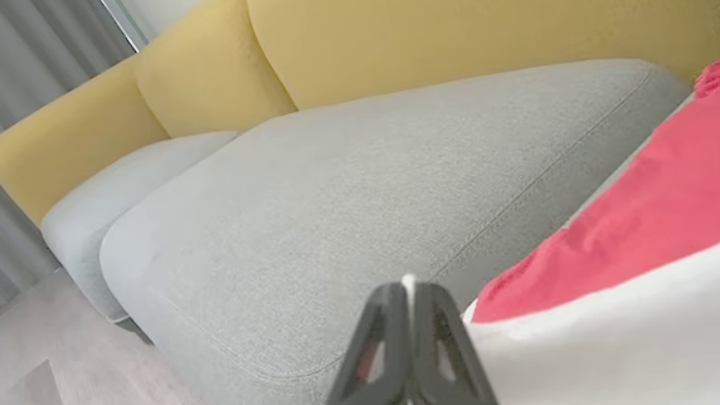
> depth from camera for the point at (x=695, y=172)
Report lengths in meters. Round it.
0.33 m or so.
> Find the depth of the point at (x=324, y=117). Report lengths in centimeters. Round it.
Approximately 111 cm.
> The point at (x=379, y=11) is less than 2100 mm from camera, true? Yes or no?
Yes
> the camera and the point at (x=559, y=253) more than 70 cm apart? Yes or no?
No
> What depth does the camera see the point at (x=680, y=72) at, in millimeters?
Roughly 689 mm.
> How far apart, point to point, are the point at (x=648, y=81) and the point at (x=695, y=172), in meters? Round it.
roughly 0.33 m
